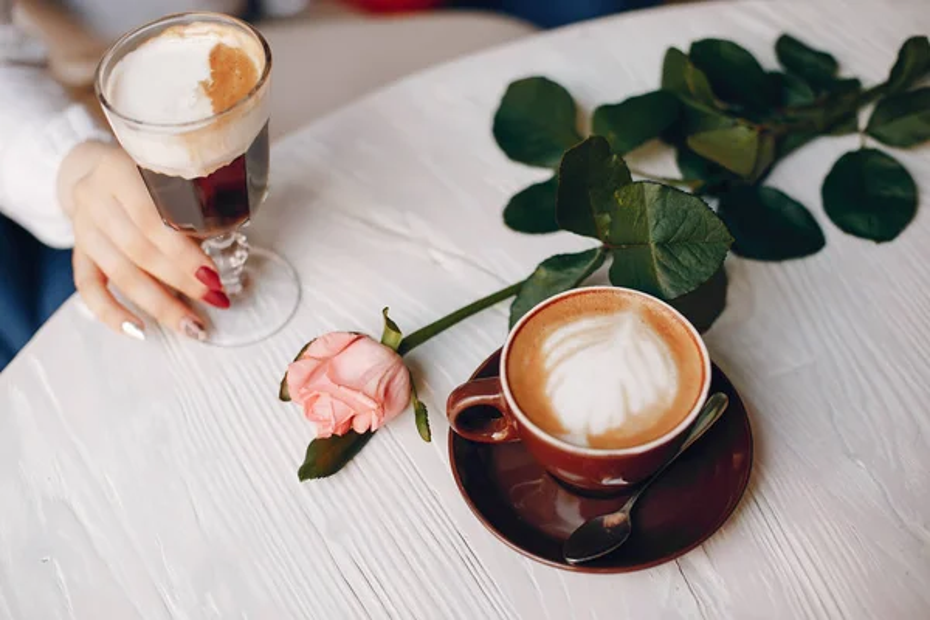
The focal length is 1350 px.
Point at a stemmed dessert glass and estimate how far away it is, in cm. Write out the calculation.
Pixel: (213, 183)
Endpoints: (160, 19), (262, 338)
Apparent size = √((262 − 160)² + (338 − 19)²) = 335 px
Actual size ≈ 16.7 cm
Depth = focal length × actual size ÷ apparent size = 1350 × 16.7 ÷ 335 = 67.3 cm
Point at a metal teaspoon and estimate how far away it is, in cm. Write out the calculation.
Pixel: (620, 520)
Endpoints: (572, 563), (727, 399)
Apparent size = √((727 − 572)² + (563 − 399)²) = 226 px
Actual size ≈ 10.0 cm
Depth = focal length × actual size ÷ apparent size = 1350 × 10.0 ÷ 226 = 59.7 cm
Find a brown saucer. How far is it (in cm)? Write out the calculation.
Pixel: (561, 509)
Endpoints: (465, 499), (744, 487)
Apparent size = √((744 − 465)² + (499 − 487)²) = 279 px
Actual size ≈ 12.8 cm
Depth = focal length × actual size ÷ apparent size = 1350 × 12.8 ÷ 279 = 61.9 cm
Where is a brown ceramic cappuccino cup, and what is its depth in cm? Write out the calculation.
Pixel: (592, 386)
Endpoints: (450, 420), (707, 358)
Apparent size = √((707 − 450)² + (420 − 358)²) = 264 px
Actual size ≈ 11.7 cm
Depth = focal length × actual size ÷ apparent size = 1350 × 11.7 ÷ 264 = 59.8 cm
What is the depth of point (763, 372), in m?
0.67
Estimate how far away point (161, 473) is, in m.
0.66
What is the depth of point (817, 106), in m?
0.78
